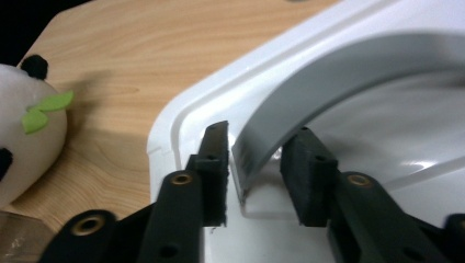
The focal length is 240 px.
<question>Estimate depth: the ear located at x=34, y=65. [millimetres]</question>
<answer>221mm</answer>
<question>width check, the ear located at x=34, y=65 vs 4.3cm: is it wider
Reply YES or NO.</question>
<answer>NO</answer>
